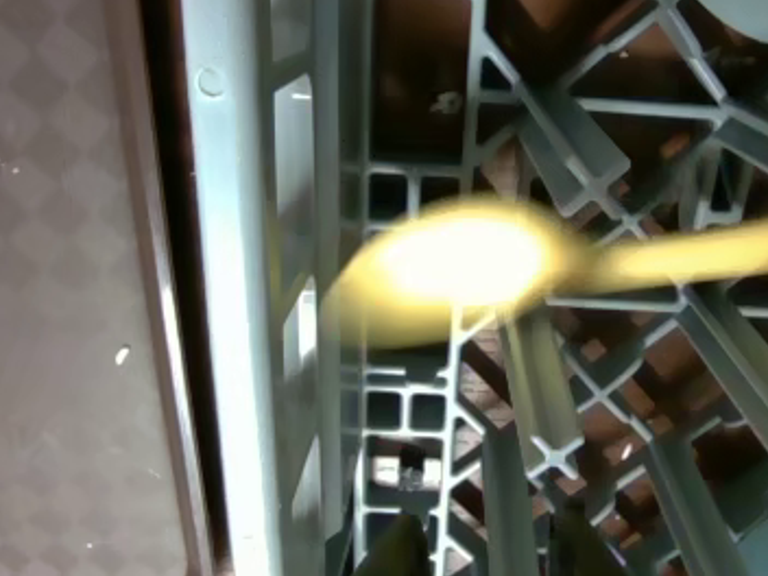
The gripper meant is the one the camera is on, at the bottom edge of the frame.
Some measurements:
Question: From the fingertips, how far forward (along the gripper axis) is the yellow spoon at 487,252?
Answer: Approx. 9cm

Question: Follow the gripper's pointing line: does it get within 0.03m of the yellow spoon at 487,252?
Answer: Yes

